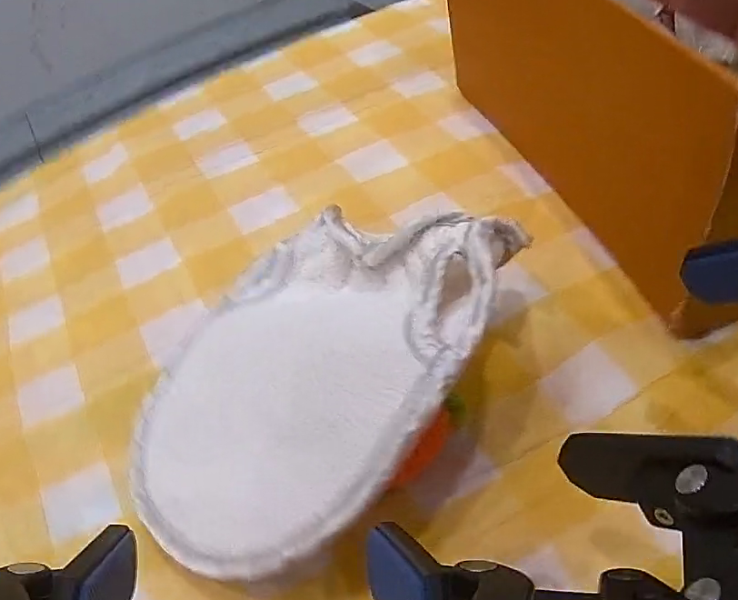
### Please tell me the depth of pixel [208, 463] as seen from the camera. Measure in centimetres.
20.7 cm

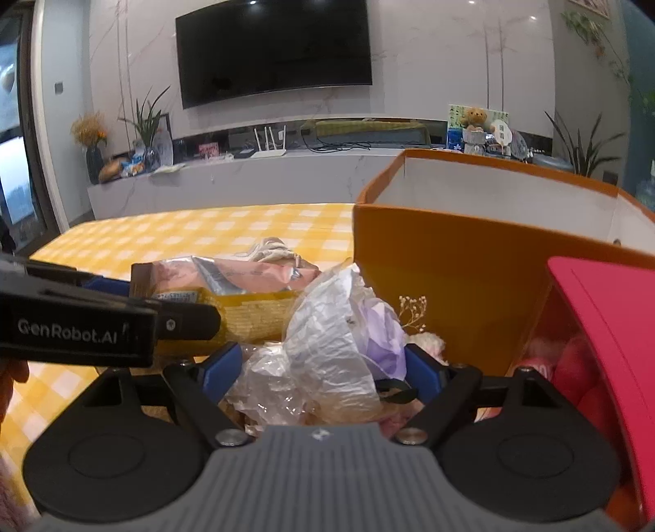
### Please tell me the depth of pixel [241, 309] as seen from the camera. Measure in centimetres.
16.2 cm

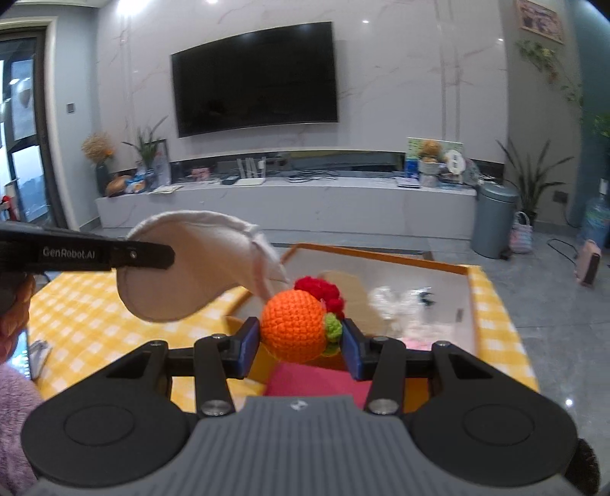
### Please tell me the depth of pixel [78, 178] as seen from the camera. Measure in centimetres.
203.5 cm

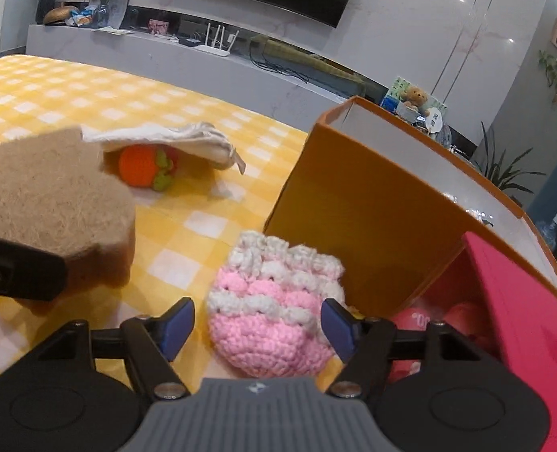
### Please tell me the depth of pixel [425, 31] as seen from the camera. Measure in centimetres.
130.5 cm

